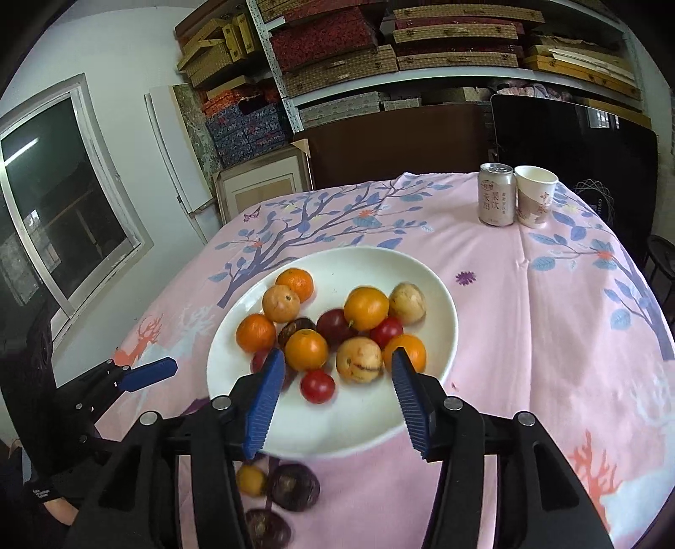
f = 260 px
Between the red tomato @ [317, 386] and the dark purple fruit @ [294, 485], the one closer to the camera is the dark purple fruit.
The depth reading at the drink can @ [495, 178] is 0.30 m.
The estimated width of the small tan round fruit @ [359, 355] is 0.04 m.
